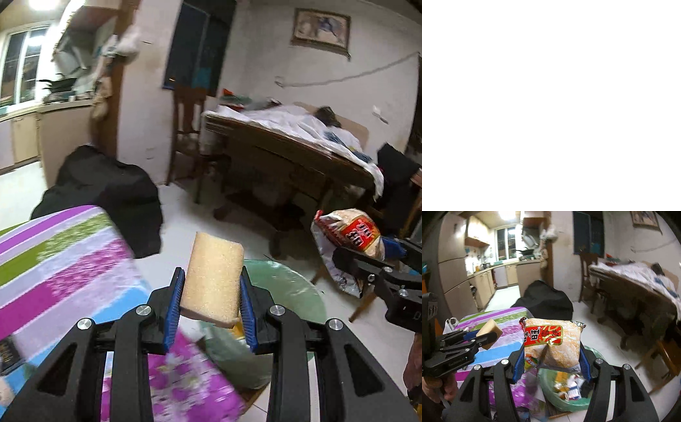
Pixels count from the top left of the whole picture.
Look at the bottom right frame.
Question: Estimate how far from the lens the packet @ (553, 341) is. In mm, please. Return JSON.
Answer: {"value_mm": 88}

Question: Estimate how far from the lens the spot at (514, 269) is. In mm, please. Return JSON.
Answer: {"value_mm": 2650}

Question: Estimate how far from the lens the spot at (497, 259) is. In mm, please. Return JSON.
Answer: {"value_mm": 2600}

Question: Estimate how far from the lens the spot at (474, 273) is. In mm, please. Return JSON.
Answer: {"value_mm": 1723}

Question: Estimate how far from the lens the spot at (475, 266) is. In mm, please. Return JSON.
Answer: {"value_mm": 1891}

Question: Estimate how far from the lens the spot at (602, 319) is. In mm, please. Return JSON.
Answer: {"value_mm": 1236}

